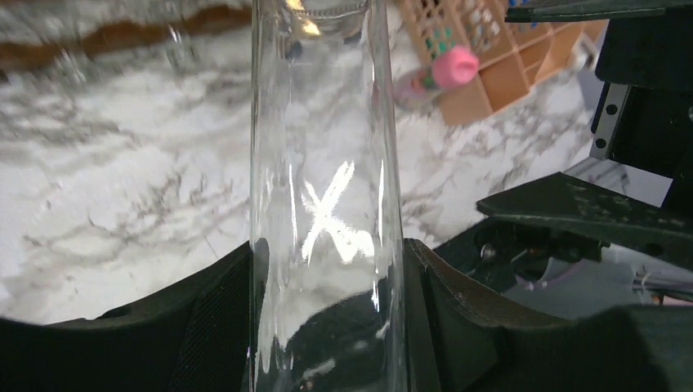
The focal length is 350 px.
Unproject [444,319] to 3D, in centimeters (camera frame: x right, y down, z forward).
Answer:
(2.1, 2.7, 7.9)

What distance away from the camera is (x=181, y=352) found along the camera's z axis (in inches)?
2.70

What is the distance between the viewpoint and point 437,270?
10.3 cm

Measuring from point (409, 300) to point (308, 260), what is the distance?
1.47 inches

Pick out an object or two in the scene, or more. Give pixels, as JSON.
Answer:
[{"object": "clear wine bottle", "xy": [323, 122]}]

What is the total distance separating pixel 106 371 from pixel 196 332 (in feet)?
0.08

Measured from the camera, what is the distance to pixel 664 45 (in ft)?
0.53

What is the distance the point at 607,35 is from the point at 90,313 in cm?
47.8

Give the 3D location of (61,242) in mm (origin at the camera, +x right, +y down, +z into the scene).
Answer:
(-285, 41, 346)

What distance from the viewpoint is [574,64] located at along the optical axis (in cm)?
56.7

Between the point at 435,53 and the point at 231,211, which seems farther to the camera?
the point at 435,53

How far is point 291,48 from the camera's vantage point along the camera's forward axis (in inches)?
5.21

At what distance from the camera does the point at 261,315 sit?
11.8cm

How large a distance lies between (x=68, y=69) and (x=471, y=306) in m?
0.42

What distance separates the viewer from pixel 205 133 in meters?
0.40

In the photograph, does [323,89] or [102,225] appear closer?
[323,89]

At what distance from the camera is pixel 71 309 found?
0.35m

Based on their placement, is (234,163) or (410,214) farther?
(410,214)
